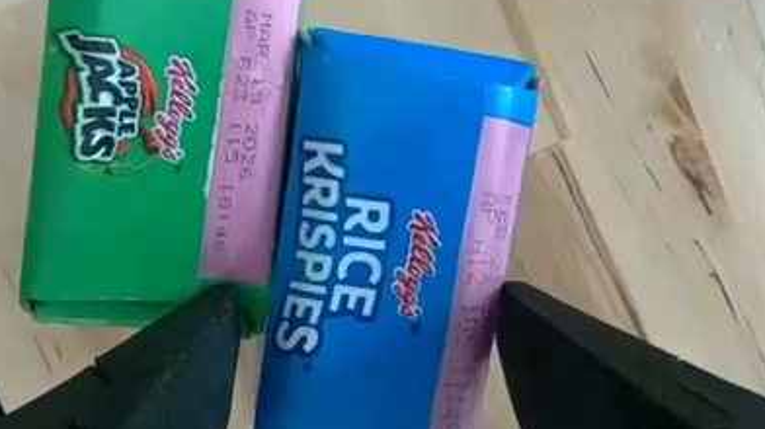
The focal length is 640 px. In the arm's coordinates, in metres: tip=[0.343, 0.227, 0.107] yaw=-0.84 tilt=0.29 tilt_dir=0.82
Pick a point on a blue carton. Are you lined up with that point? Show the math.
Blue carton: at (391, 240)
Spot straight below the gripper: (376, 308)
Error right in the picture: about 0.001 m
Error up in the picture: about 0.012 m
Picture right, in the arm's axes = (cos(yaw), sin(yaw)) = (cos(-0.84), sin(-0.84)) = (0.667, -0.745)
Picture up, in the arm's axes = (-sin(yaw), cos(yaw)) = (0.745, 0.667)
Move = error right * picture right + error up * picture up = 0.001 * (0.667, -0.745) + 0.012 * (0.745, 0.667) = (0.010, 0.007) m
New position = tip + move = (0.343, 0.227) + (0.010, 0.007) = (0.353, 0.234) m
Distance to move = sqrt(0.010^2 + 0.007^2) = 0.012 m
Lined up (within 0.02 m)? 0.012 < 0.02, so yes
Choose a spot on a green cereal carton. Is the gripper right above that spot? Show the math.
Green cereal carton: at (168, 141)
Spot straight below the gripper: (376, 308)
Error right in the picture: about -0.033 m
Error up in the picture: about 0.028 m
Picture right, in the arm's axes = (cos(yaw), sin(yaw)) = (cos(-0.84), sin(-0.84)) = (0.667, -0.745)
Picture up, in the arm's axes = (-sin(yaw), cos(yaw)) = (0.745, 0.667)
Move = error right * picture right + error up * picture up = -0.033 * (0.667, -0.745) + 0.028 * (0.745, 0.667) = (-0.001, 0.043) m
New position = tip + move = (0.343, 0.227) + (-0.001, 0.043) = (0.342, 0.270) m
Distance to move = sqrt((-0.001)^2 + 0.043^2) = 0.043 m
Lined up (within 0.02 m)? 0.043 >= 0.02, so no
